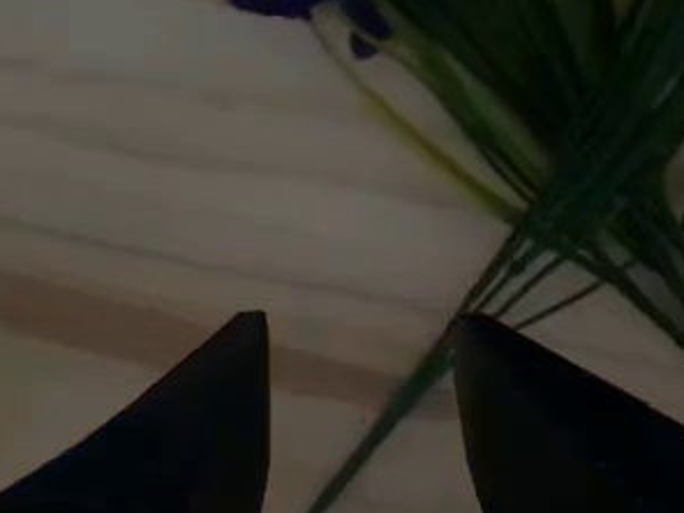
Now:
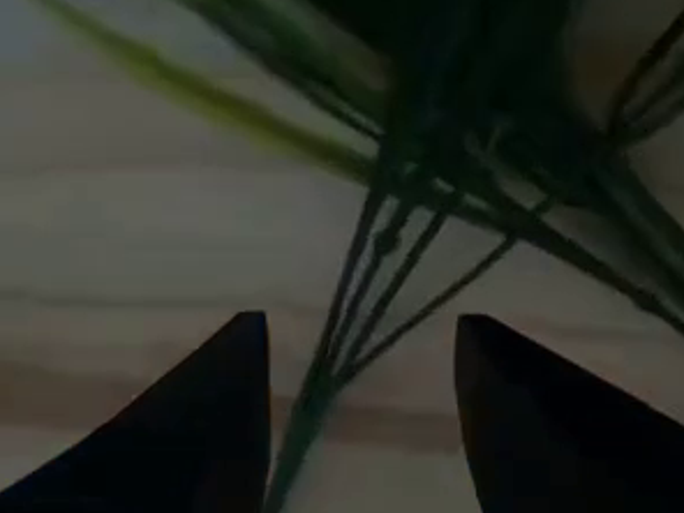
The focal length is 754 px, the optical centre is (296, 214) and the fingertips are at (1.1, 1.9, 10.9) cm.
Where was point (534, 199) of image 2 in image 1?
[623, 259]
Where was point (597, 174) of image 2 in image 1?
[668, 248]
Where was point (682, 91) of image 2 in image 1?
out of view
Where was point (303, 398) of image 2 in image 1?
[413, 377]
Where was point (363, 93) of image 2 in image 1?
[528, 167]
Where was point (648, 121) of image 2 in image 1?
out of view
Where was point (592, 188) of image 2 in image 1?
[663, 257]
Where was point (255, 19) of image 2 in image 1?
[467, 105]
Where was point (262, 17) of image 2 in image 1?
[471, 103]
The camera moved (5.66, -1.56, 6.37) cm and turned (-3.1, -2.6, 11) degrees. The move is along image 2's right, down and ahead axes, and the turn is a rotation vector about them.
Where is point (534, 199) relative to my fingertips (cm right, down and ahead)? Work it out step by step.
Same point in image 1: (623, 259)
Lens distortion: small
Without the rotation = (623, 259) rotated by (3.1, 2.6, -11) degrees = (663, 151)
Disparity in x = 663 - 534 = 129 px
Pixels from centre = 663 - 296 = 367 px
Depth = (focal length * move right - pixels from centre * move ahead) / disparity = (754 * 5.66 - 367 * 6.37) / 129 = (4267.64 - 2337.79) / 129 = 1929.85 / 129 = 15.0 cm
Right of the camera = (x - centre x) * depth / focal length = (534 - 296) * 15.0 / 754 = 4.7 cm
Down from the camera = (y - centre y) * depth / focal length = (199 - 214) * 15.0 / 754 = -0.3 cm
From the fingertips = (right, down, depth) - fingertips = (4.7, -0.3, 15.0) - (1.1, 1.9, 10.9) = (3.6, -2.2, 4.1) cm
Would closing now pinch that exact spot? no
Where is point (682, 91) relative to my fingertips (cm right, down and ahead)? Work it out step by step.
Same point in image 1: out of view, so can't triangulate
Estimated depth: about 13.4 cm
Right of the camera = (x - centre x) * depth / focal length = (682 - 296) * 13.4 / 754 = 6.9 cm
Down from the camera = (y - centre y) * depth / focal length = (91 - 214) * 13.4 / 754 = -2.2 cm
From the fingertips = (right, down, depth) - fingertips = (6.9, -2.2, 13.4) - (1.1, 1.9, 10.9) = (5.8, -4.1, 2.5) cm
Would closing now pinch that exact spot? no
